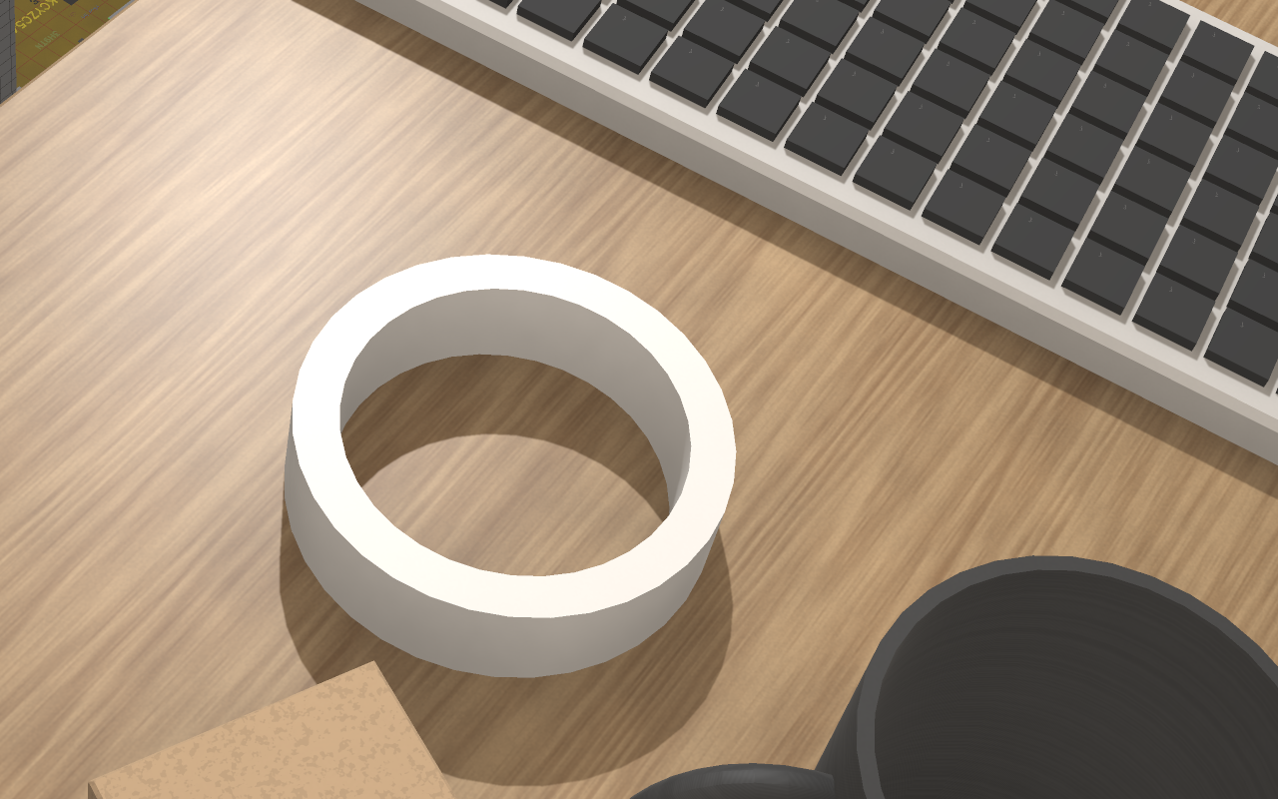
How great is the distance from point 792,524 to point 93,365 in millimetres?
160

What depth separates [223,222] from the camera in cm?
56.0

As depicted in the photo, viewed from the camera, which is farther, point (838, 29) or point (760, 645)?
point (838, 29)

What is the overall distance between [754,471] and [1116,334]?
3.87 inches

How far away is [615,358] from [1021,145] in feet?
0.438

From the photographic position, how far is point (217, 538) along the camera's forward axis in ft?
1.664

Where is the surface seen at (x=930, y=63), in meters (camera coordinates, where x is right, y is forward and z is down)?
(0.075, 0.613, -0.087)

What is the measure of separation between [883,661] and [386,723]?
109 mm

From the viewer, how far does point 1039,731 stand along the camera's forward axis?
45.9 centimetres

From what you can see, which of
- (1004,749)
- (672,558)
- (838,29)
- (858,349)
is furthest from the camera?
(838,29)

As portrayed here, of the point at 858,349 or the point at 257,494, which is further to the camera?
the point at 858,349

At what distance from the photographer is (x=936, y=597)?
0.408m

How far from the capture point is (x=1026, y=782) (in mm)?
473

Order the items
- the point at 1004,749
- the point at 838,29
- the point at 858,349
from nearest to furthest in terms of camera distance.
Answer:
the point at 1004,749 → the point at 858,349 → the point at 838,29

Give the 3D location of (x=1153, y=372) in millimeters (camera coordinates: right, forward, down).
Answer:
(123, 571, -7)

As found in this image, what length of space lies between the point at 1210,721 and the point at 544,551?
156mm

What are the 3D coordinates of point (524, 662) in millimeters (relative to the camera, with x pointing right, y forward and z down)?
(-24, 496, 55)

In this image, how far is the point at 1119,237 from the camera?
1.930 ft

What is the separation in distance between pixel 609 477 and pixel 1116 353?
0.426 feet

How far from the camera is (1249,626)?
545mm

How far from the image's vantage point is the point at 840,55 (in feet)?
2.012

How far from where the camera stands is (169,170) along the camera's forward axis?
0.566 meters
